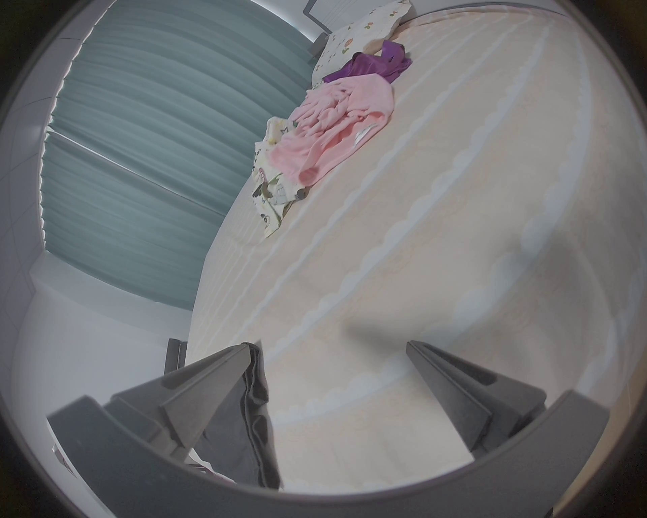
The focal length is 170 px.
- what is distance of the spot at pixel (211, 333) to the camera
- approx. 430 millimetres
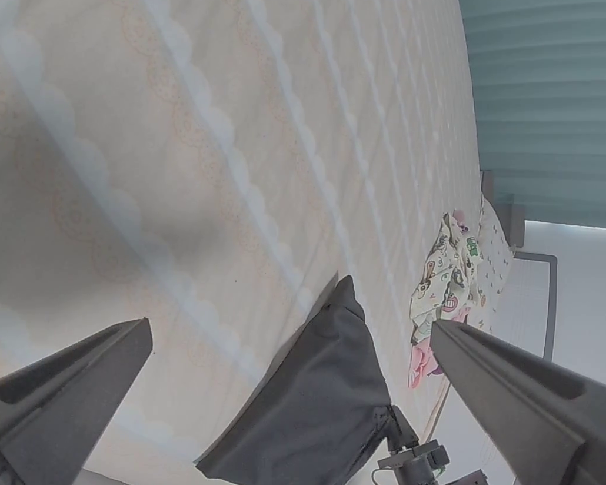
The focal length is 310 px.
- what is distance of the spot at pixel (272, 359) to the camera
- approx. 251 millimetres
